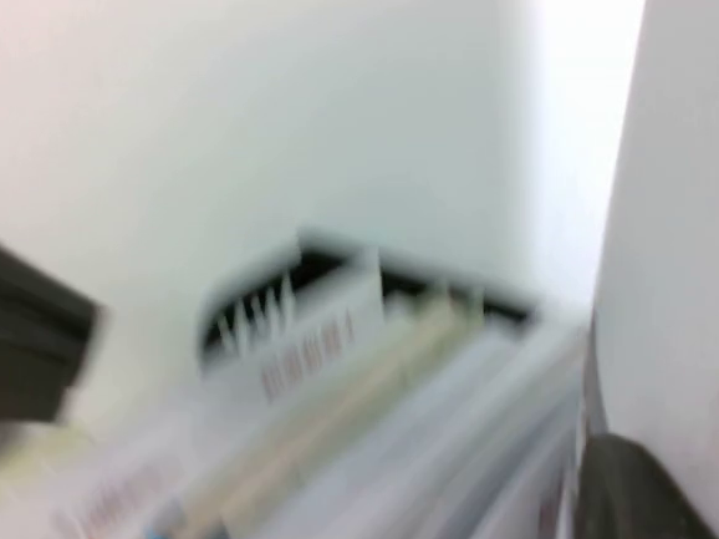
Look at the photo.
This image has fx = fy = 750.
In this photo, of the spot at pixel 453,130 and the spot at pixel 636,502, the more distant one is the spot at pixel 453,130.
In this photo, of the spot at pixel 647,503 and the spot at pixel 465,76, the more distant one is the spot at pixel 465,76.
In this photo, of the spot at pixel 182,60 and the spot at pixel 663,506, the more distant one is the spot at pixel 182,60.
